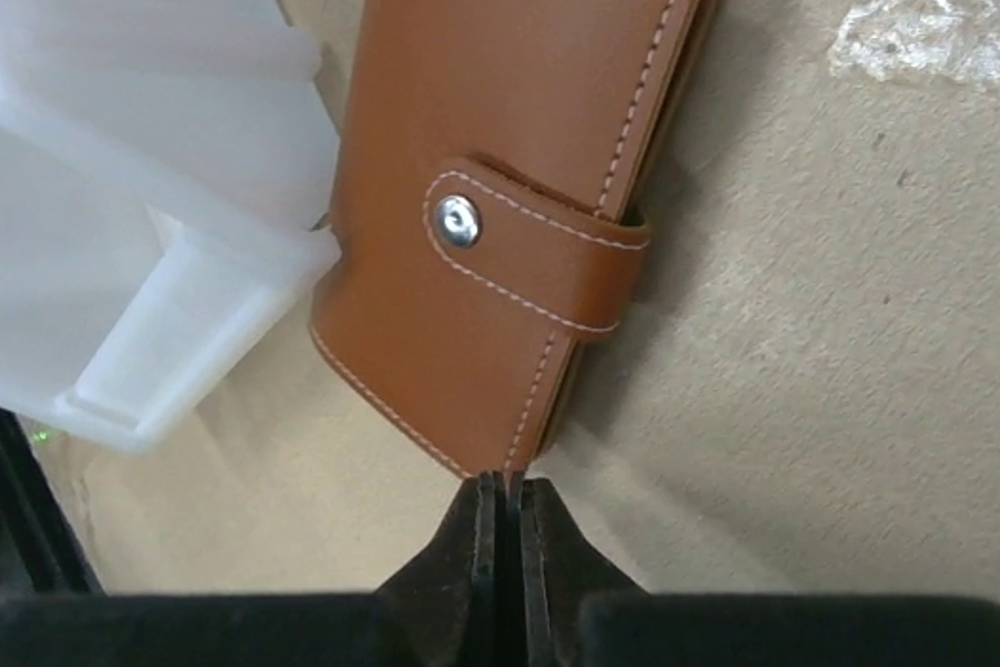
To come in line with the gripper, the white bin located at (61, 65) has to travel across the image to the right.
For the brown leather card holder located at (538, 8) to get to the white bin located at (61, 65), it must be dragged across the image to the left.
